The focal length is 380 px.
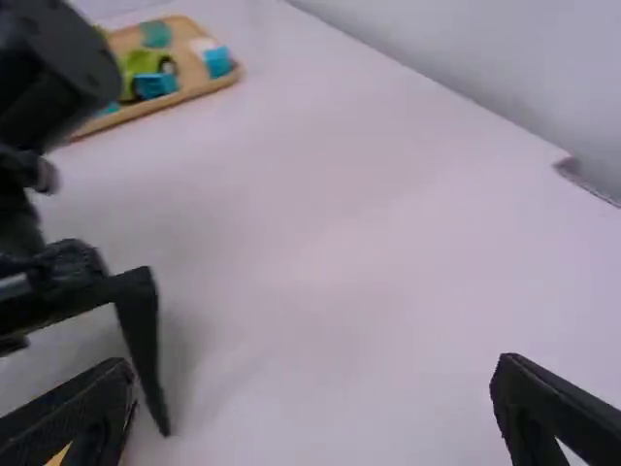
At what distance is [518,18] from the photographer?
342 millimetres

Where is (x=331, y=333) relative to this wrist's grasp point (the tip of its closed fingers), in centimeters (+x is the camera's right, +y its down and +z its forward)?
(1.1, 2.4, 14.0)

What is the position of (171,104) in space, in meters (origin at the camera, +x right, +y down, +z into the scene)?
(-0.162, -0.154, 0.438)

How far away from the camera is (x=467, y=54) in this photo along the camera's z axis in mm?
406

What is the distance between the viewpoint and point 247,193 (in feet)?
1.077

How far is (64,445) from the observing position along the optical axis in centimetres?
7.0

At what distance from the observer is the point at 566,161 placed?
0.321 m

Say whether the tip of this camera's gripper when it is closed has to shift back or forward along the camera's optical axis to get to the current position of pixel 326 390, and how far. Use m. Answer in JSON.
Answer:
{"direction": "forward", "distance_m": 0.117}

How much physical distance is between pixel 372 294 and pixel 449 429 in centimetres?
8.9

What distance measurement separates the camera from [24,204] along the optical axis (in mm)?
192

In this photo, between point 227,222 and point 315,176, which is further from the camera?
point 315,176

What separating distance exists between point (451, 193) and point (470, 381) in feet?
0.502

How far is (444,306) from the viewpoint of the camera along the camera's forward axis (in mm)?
240

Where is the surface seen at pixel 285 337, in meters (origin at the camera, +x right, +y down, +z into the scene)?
(-0.016, 0.062, 0.236)

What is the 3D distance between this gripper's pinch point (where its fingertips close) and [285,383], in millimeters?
132

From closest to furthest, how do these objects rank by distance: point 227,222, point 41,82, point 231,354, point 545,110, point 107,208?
point 41,82, point 231,354, point 227,222, point 107,208, point 545,110

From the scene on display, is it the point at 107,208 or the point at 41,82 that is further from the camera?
the point at 107,208

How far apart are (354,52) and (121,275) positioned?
432 millimetres

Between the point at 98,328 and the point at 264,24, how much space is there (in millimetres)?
520

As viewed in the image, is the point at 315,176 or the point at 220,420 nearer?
the point at 220,420

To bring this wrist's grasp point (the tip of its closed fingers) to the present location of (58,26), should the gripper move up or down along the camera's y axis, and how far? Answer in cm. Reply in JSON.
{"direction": "up", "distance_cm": 12.8}

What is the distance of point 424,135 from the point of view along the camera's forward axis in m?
0.362

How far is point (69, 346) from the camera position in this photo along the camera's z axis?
24.5 cm

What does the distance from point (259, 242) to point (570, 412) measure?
0.240 meters

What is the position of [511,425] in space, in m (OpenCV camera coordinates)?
(0.046, 0.043, 0.087)

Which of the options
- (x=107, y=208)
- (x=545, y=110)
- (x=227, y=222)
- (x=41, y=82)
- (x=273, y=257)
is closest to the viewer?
(x=41, y=82)

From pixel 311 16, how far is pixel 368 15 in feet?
0.374
